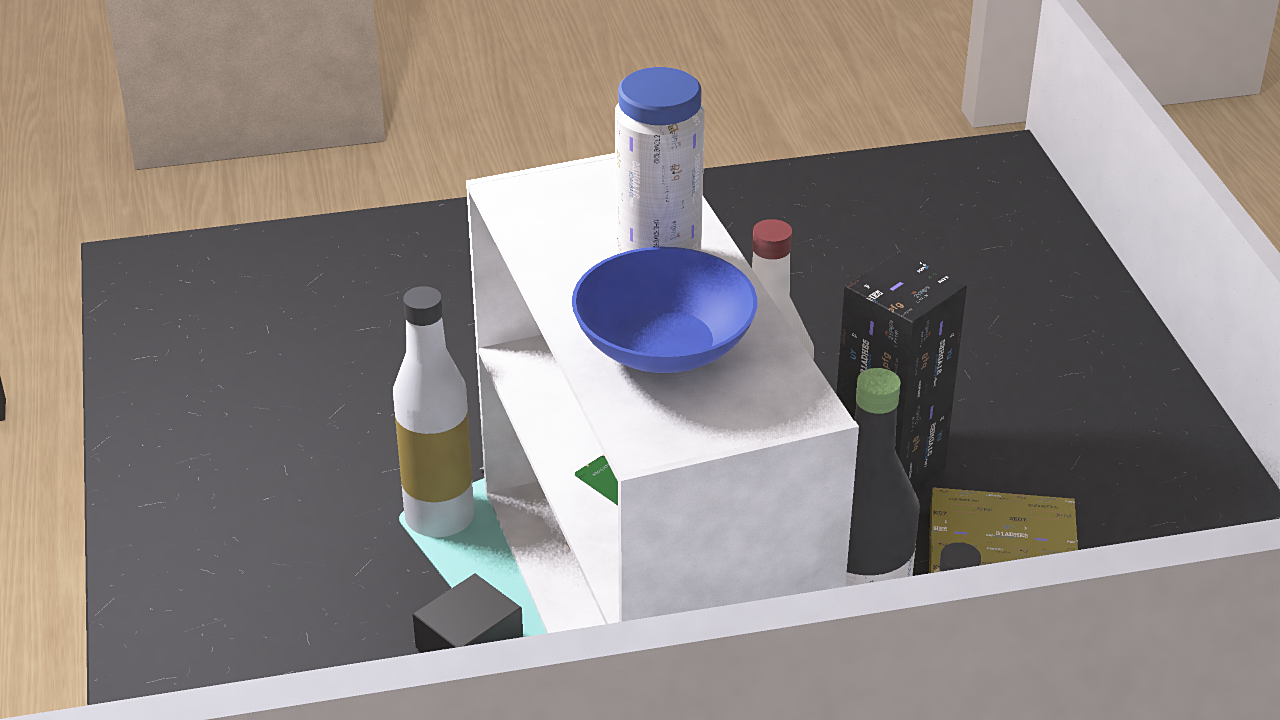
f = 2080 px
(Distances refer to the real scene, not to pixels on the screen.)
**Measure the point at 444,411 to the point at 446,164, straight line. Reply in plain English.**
Roughly 5.6 feet.

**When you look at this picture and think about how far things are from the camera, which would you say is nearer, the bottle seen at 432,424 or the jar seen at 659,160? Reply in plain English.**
The jar, it seems.

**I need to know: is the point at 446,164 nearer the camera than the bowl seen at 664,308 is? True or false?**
False

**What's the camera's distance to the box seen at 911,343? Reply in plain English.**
Its depth is about 5.5 feet.

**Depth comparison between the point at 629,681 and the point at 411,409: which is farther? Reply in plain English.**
The point at 411,409 is deeper.

